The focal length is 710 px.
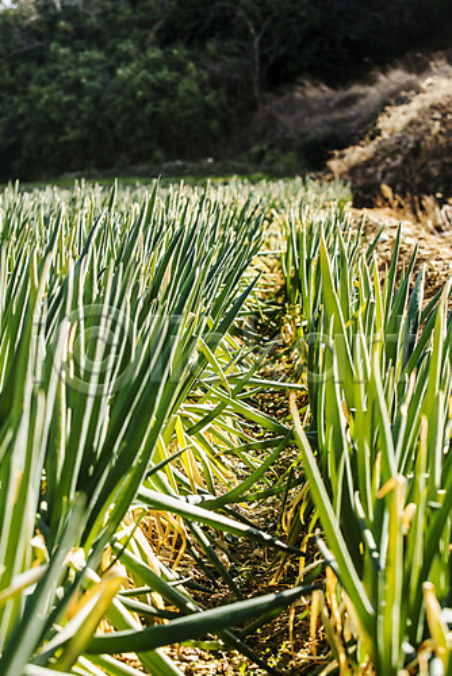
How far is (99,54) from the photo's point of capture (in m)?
21.6

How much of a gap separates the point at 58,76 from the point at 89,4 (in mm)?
4582

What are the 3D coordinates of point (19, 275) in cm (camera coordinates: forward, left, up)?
(138, 40, 12)

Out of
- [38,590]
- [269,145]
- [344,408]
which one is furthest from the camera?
[269,145]

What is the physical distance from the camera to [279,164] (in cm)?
1723

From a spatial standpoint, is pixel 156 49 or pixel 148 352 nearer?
pixel 148 352

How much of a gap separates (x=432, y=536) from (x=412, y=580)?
58 millimetres

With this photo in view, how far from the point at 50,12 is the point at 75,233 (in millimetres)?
24925

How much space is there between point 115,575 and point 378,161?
9.77 m

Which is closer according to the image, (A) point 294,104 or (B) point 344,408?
(B) point 344,408

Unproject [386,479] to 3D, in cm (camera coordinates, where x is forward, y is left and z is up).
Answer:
(92, -21, -18)

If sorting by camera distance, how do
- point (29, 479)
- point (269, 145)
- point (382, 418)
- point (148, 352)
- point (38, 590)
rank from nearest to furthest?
point (38, 590) → point (29, 479) → point (382, 418) → point (148, 352) → point (269, 145)

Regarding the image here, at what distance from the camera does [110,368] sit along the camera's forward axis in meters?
1.08

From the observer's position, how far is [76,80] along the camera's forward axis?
830 inches

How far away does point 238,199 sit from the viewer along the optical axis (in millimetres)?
4785

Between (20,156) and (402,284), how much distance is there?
22.0m

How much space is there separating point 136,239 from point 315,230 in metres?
1.23

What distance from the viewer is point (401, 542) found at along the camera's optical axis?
0.74 m

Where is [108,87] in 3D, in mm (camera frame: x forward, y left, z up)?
(20112, 3311, 7096)

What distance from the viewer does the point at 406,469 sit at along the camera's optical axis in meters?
1.13

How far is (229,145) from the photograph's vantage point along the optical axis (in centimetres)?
2005

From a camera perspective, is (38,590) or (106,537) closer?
(38,590)

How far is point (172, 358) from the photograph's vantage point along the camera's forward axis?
1.23 metres
